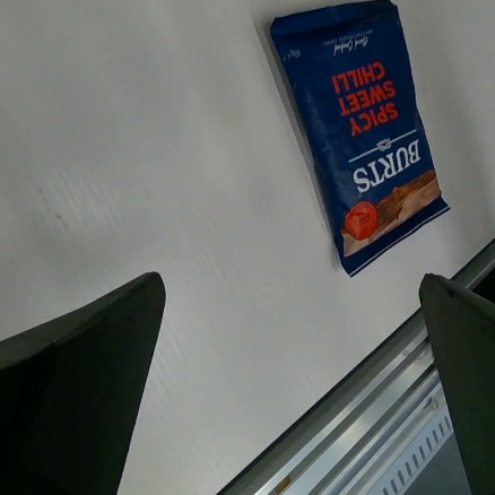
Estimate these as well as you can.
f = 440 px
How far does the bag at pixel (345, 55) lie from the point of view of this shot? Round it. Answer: 33 centimeters
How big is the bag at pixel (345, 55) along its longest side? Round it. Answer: 19 centimeters
